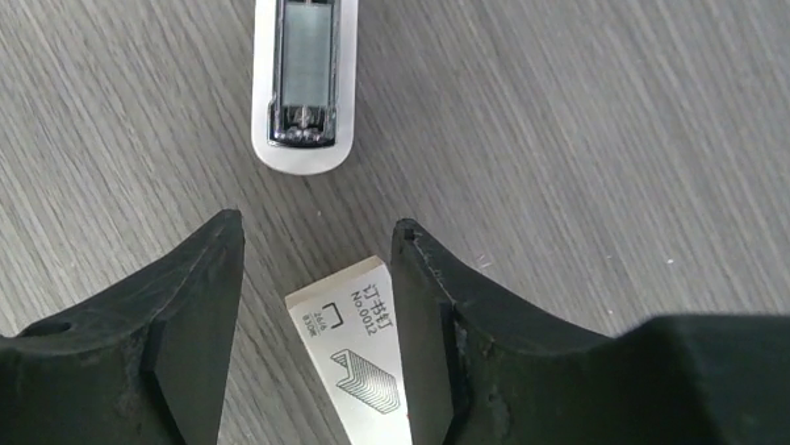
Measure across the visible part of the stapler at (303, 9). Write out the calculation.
Physical size ≈ 2.9 cm
Edges: (256, 8), (356, 12)
Size in the image = √((356 − 256)² + (12 − 8)²) = 100 px
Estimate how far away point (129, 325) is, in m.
0.08
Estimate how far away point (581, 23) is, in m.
0.18
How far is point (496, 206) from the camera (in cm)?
17.8
